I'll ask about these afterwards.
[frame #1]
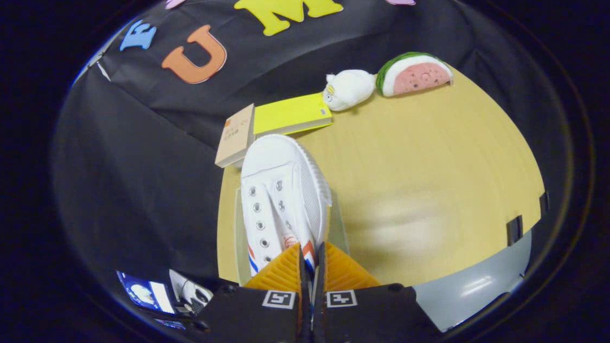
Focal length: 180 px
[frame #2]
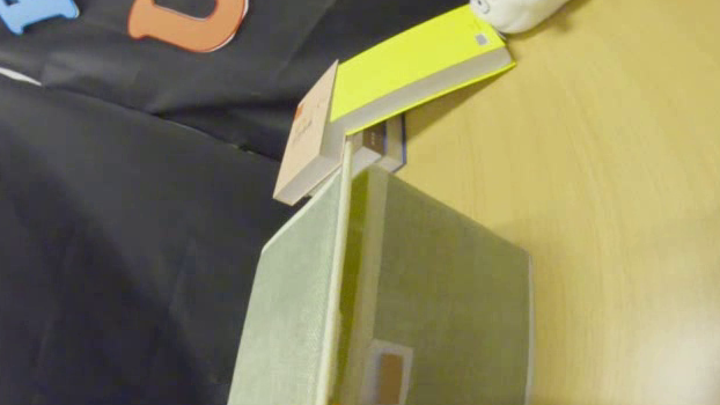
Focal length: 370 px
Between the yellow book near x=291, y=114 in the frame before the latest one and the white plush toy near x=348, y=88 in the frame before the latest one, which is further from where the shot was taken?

The yellow book is further.

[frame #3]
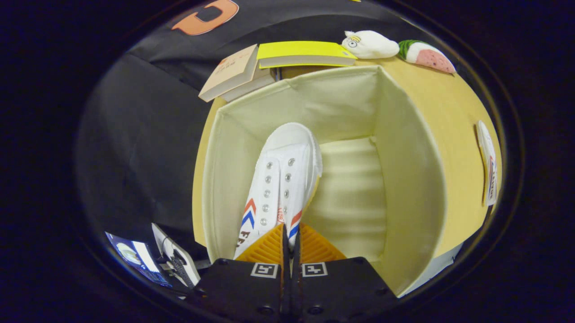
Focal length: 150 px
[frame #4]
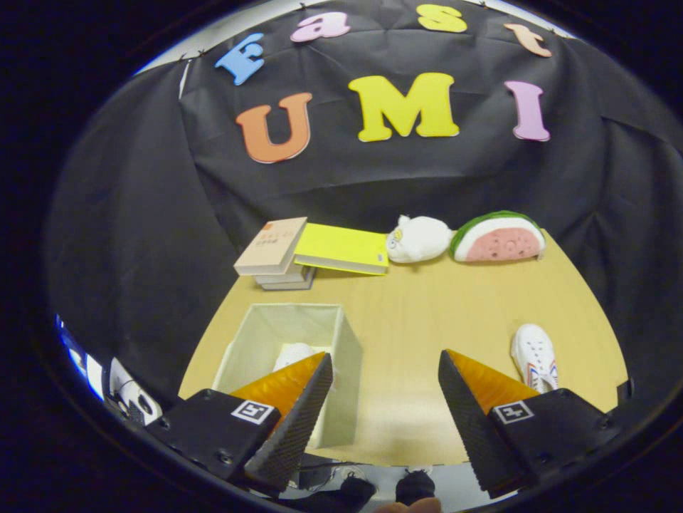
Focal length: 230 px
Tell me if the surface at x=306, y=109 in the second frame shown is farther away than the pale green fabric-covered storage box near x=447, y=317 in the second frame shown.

yes

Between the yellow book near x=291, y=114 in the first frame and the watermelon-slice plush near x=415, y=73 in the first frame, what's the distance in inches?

The distance is about 17.2 in.

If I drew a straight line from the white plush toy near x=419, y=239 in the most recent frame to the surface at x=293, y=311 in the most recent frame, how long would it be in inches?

Just about 15.1 in.

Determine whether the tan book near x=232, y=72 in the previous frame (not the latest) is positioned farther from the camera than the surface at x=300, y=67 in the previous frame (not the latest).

no

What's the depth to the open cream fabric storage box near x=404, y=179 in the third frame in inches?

4.7 in.

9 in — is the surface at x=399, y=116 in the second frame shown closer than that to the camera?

no

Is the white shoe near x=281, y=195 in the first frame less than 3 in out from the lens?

no

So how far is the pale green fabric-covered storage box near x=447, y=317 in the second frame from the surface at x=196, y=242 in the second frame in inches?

35.2 in or so.

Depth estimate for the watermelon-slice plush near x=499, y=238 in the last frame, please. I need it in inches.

Maybe 20.0 in.

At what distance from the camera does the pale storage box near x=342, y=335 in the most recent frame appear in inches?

About 13.1 in from the camera.

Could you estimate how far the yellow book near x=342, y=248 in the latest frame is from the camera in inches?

Close to 24.7 in.

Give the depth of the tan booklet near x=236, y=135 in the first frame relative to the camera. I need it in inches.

That's 22.1 in.

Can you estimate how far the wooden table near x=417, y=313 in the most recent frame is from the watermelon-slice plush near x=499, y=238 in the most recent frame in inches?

Around 12.8 in.

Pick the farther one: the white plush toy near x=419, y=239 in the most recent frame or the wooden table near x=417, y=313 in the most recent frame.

The white plush toy, by depth.

